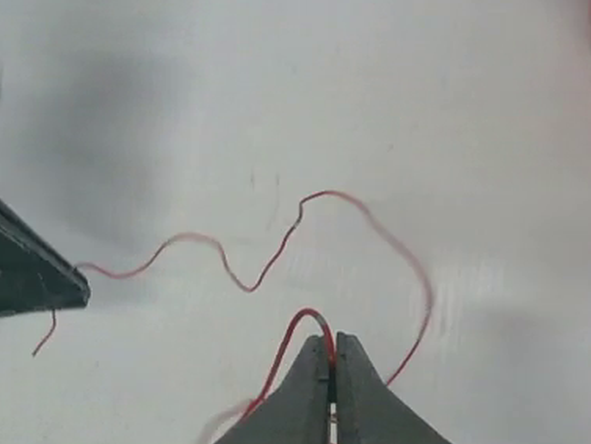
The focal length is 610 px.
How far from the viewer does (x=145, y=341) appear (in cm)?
38.5

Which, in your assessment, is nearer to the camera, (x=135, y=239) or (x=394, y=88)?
(x=394, y=88)

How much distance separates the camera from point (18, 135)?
0.446m

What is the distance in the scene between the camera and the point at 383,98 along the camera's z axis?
34.3cm

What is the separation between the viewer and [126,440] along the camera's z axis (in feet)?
1.251

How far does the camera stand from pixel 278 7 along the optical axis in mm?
376

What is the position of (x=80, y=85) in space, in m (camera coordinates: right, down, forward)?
(-0.143, -0.091, 0.429)

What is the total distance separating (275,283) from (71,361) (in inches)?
6.11

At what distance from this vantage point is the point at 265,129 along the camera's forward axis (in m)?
0.370

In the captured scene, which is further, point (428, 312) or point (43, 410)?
point (43, 410)

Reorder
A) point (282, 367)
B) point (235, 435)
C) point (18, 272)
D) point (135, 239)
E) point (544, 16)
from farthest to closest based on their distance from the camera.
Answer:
point (135, 239), point (282, 367), point (544, 16), point (18, 272), point (235, 435)

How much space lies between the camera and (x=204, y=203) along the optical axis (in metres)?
0.380

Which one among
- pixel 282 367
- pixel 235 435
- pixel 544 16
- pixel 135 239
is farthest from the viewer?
pixel 135 239

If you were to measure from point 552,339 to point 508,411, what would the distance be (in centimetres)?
4.3

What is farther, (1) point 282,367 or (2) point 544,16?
(1) point 282,367

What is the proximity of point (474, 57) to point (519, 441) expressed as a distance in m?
0.200

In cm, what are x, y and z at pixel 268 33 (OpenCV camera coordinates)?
(-1.5, -11.1, 37.6)

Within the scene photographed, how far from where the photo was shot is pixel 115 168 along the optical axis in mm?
410

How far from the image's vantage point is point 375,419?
89 mm

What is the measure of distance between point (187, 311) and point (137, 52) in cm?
17.2

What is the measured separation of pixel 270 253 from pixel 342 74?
0.110 metres

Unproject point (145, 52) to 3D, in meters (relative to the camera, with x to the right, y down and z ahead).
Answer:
(-0.096, -0.108, 0.411)

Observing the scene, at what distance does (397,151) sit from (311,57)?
7.8cm
